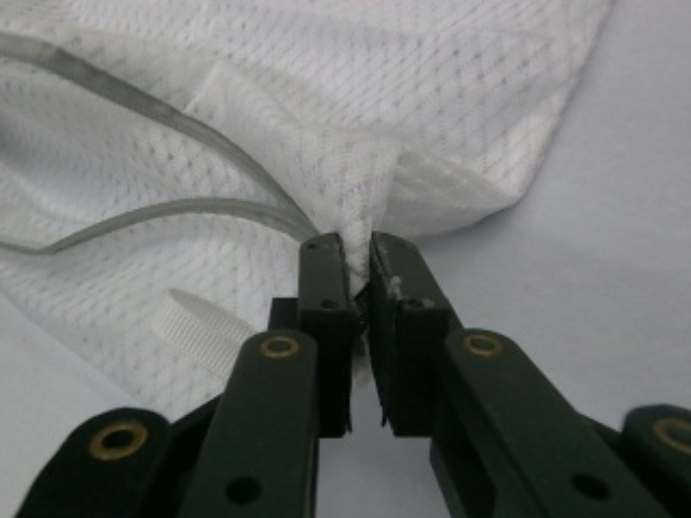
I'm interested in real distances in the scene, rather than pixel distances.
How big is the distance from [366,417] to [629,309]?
0.072 metres

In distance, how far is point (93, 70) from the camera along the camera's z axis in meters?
0.176

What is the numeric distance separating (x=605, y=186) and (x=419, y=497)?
9.5cm

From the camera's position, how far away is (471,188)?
12.4 cm

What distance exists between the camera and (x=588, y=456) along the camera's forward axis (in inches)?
2.04

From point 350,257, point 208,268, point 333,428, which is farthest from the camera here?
point 208,268

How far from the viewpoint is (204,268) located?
0.532 ft

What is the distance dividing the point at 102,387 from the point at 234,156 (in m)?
0.093

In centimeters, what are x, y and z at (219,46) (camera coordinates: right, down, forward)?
(-5.1, -8.5, 18.5)

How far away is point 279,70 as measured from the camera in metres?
0.173

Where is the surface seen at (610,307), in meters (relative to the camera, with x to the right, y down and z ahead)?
(0.066, 0.012, 0.119)

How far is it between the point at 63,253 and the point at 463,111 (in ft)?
0.526

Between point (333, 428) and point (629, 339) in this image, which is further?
point (629, 339)

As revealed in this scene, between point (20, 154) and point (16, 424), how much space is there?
0.376 ft

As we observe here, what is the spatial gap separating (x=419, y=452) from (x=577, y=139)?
0.096 meters

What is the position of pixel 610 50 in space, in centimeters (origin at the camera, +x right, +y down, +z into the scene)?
(7.6, -6.0, 13.7)

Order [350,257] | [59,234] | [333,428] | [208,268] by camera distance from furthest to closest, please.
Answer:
[59,234] → [208,268] → [350,257] → [333,428]

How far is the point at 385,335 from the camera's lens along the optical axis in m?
0.086

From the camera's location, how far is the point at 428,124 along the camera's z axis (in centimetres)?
13.8

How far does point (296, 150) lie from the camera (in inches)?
5.47

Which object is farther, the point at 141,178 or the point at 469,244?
the point at 141,178

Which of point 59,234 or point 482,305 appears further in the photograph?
point 59,234

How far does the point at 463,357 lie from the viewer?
0.070m
